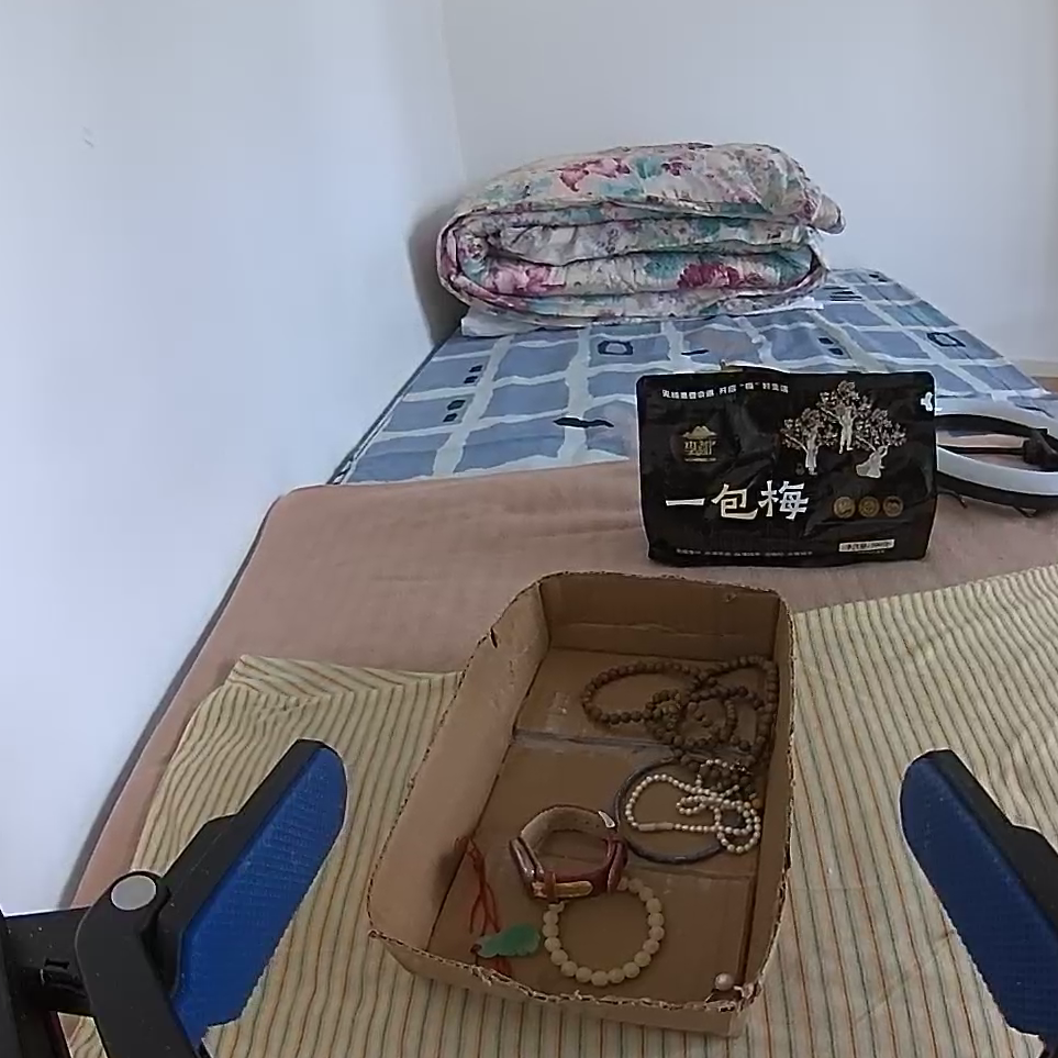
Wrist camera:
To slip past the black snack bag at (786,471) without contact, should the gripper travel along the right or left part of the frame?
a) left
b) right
a) left

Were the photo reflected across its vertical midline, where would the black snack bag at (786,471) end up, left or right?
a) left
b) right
a) left

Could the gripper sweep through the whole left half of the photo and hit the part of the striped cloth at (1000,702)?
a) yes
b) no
b) no

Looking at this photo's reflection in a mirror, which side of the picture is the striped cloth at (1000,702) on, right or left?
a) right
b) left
b) left

